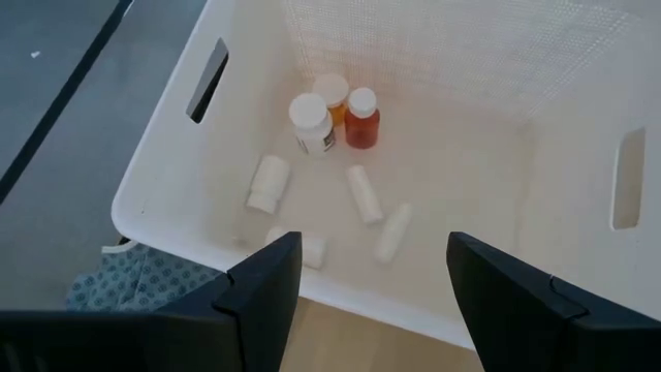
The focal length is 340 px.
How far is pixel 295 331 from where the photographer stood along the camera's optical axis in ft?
1.313

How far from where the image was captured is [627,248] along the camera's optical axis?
0.259 m

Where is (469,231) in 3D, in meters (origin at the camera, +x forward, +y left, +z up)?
(0.424, -0.173, -0.055)

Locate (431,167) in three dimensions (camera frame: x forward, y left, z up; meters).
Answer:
(0.450, -0.131, 0.028)

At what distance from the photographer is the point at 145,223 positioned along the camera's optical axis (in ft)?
0.856

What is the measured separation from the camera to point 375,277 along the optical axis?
0.407m

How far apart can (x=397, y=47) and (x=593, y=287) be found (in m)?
0.311

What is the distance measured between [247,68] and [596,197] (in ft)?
1.199

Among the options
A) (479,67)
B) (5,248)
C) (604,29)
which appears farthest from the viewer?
(5,248)

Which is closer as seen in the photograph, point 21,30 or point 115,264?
point 115,264

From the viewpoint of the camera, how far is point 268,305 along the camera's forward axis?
7.4 centimetres

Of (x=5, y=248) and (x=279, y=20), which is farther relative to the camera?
(x=5, y=248)

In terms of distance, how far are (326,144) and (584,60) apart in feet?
0.931

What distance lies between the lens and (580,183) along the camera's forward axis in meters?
0.350

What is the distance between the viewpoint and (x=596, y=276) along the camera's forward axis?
27.8 centimetres

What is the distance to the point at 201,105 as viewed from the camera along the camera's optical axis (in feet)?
1.003

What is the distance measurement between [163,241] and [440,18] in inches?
13.09

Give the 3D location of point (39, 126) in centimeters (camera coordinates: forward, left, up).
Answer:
(141.0, 125.2, 26.6)

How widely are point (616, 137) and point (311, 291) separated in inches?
12.94

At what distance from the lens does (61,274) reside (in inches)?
48.42

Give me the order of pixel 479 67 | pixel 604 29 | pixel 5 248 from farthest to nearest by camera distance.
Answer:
pixel 5 248, pixel 479 67, pixel 604 29

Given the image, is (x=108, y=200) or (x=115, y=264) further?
(x=108, y=200)

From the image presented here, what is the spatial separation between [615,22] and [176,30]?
5.517 feet
